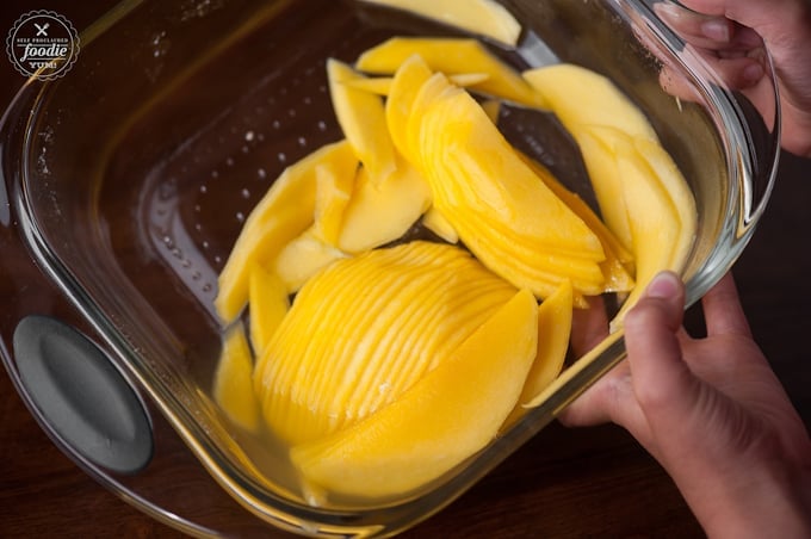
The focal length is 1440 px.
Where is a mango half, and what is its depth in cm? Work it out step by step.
Pixel: (371, 334)
Edge pixels: (261, 406), (478, 262)
Size in pixels = sqrt((478 - 261)**2 + (406 - 262)**2) = 260 px
Physical size ~ 9.0 cm
Distance = focal length * physical size / size in pixels = 1440 * 9.0 / 260 = 49.8 cm
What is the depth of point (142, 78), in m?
0.556
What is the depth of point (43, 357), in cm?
47.9
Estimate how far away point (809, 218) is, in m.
0.598
